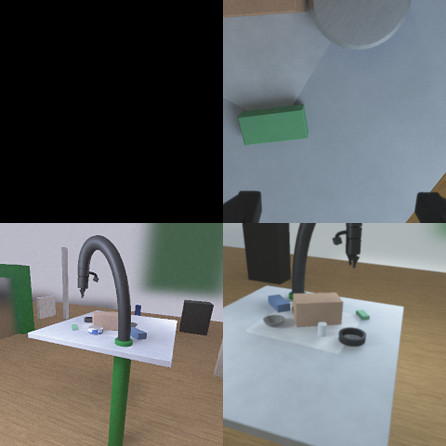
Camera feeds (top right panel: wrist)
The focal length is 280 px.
The z-distance from the camera to the spot at pixel <319, 209> is 34.0 cm.
The distance from the camera to the block @ <273, 124> is 28.3 cm.
Out of the spot at pixel <282, 30> and the spot at pixel <308, 161>, the one further from the camera is the spot at pixel <308, 161>.
